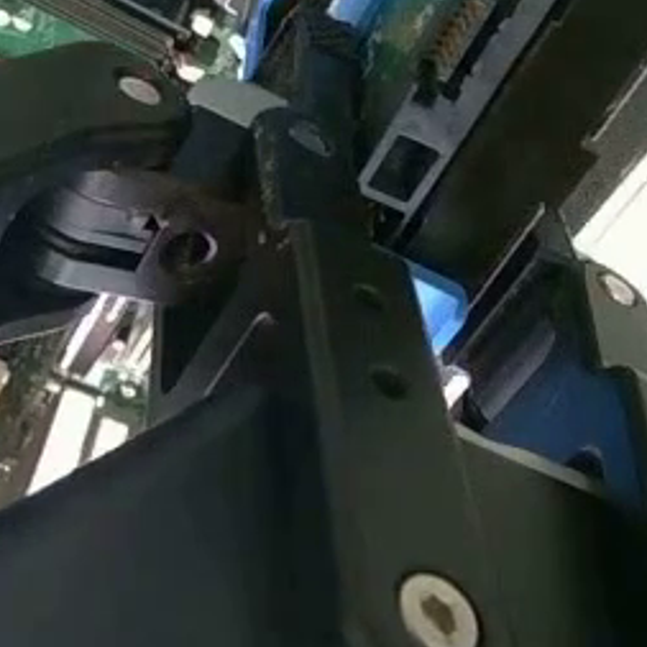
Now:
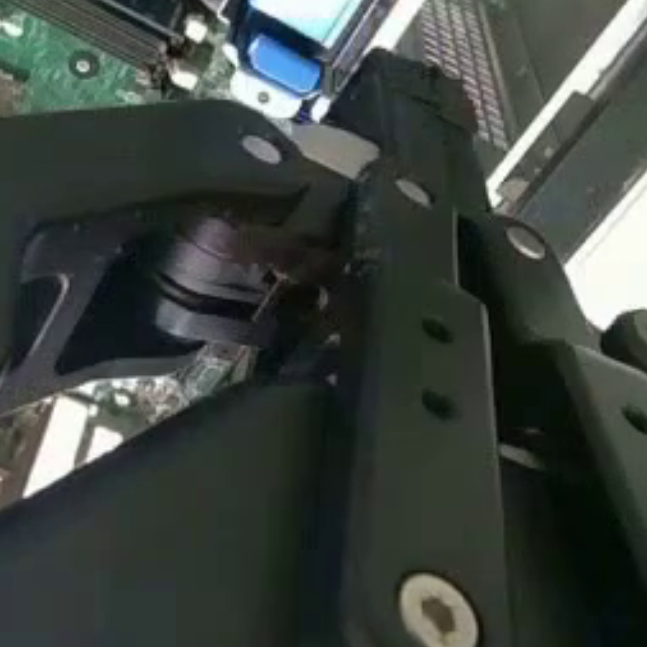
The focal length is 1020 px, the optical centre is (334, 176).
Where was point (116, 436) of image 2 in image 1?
[122, 429]
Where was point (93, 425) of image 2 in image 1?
[99, 417]
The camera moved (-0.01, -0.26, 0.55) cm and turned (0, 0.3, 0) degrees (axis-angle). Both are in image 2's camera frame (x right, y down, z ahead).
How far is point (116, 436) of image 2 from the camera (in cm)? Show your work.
In image 1: (122, 429)
Lens distortion: small
With the camera's turn undone = (122, 429) rotated by (0, -0.3, 0) degrees = (116, 429)
Parallax in y = 429 − 436 = -7 px, too small to triangulate
Depth by eye ≈ 49.1 cm
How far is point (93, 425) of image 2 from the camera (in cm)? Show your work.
In image 1: (99, 417)
Lens distortion: small
With the camera's turn undone = (99, 417) rotated by (0, -0.3, 0) degrees = (93, 417)
Parallax in y = 417 − 425 = -8 px, too small to triangulate
Depth by eye ≈ 49.0 cm
